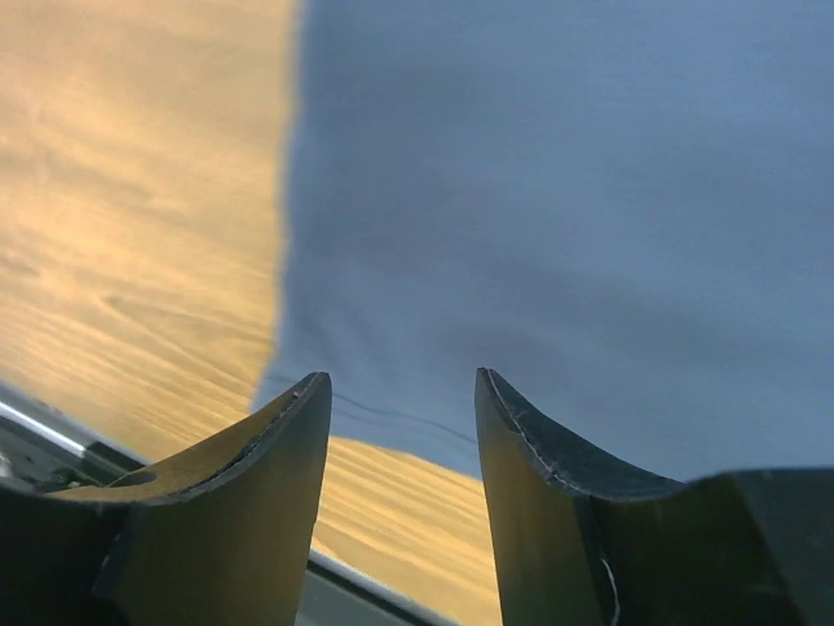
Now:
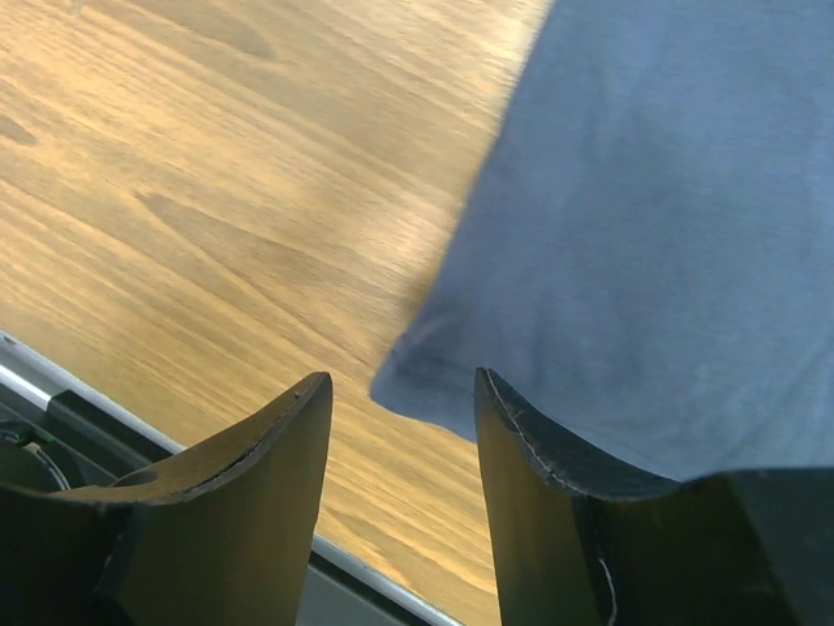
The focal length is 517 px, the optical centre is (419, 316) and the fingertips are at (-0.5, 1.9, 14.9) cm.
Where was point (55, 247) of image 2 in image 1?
[63, 341]
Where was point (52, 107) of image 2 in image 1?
[44, 250]
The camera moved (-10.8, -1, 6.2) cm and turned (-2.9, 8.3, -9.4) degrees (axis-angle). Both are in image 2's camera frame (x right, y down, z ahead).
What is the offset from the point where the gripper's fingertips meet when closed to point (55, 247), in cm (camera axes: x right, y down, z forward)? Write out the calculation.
In image 1: (63, 341)
Lens distortion: small
Corrected for the turn = (63, 341) rotated by (2.9, -8.3, 9.4) degrees = (-58, 244)
Shift in x = -58 - 55 = -113 px
Pixels from centre = -58 - 419 = -477 px
Depth = (focal length * move right - pixels from centre * move ahead) / shift = (517 * (-10.8) - (-477) * 6.2) / (-113) = (-5583.6 - (-2957.4)) / (-113) = -2626.2 / (-113) = 23.2 cm
Right of the camera ~ -16.6 cm
Down from the camera ~ -3.2 cm
From the fingertips = (right, down, depth) - fingertips = (-16.6, -3.2, 23.2) - (-0.5, 1.9, 14.9) = (-16.1, -5.1, 8.3) cm
Would closing now pinch that exact spot? no
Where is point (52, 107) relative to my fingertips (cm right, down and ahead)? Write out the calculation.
In image 1: (44, 250)
Lens distortion: small
Corrected for the turn = (44, 250) rotated by (2.9, -8.3, 9.4) degrees = (-69, 137)
Shift in x = -69 - 52 = -121 px
Pixels from centre = -69 - 419 = -488 px
Depth = (focal length * move right - pixels from centre * move ahead) / shift = (517 * (-10.8) - (-488) * 6.2) / (-121) = (-5583.6 - (-3025.6)) / (-121) = -2558 / (-121) = 21.1 cm
Right of the camera ~ -15.2 cm
Down from the camera ~ -8.7 cm
From the fingertips = (right, down, depth) - fingertips = (-15.2, -8.7, 21.1) - (-0.5, 1.9, 14.9) = (-14.7, -10.6, 6.2) cm
Would closing now pinch that exact spot? no
